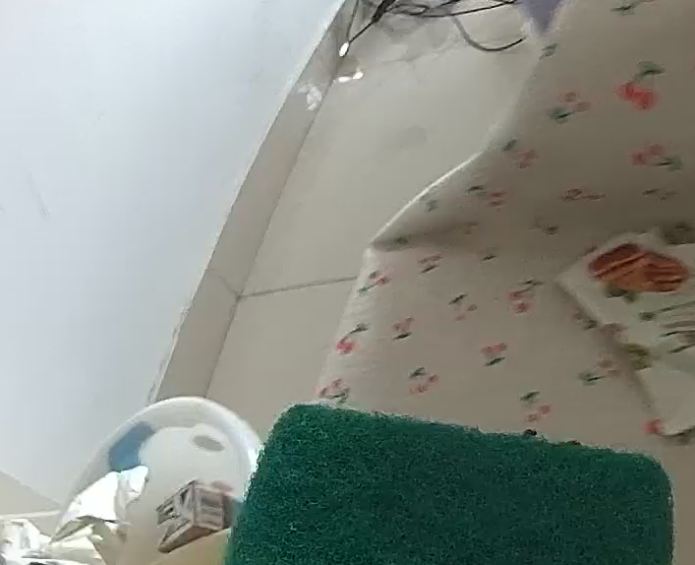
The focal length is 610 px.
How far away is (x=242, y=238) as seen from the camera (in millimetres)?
943

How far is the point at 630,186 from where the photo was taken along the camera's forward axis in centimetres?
23.1

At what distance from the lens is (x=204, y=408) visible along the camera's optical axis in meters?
0.335

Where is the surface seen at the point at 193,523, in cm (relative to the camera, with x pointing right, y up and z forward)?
(-10.5, -15.0, 36.3)

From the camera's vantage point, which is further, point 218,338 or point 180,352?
point 218,338

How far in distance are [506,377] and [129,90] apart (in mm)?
704

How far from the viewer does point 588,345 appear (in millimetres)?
245

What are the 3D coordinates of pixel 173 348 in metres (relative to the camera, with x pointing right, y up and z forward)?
(-0.232, -0.079, 0.782)

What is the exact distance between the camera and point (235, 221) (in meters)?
0.933

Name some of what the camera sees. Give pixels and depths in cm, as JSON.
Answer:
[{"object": "sponge", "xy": [449, 557], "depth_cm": 9.4}]

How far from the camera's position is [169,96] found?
0.836 metres

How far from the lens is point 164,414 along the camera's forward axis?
36.1cm

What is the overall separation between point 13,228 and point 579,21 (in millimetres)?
587

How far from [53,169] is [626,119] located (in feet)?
2.069

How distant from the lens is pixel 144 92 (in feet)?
2.588

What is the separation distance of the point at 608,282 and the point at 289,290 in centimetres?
65.4

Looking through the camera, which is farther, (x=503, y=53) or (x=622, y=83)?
(x=503, y=53)

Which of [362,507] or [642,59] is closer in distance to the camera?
[362,507]
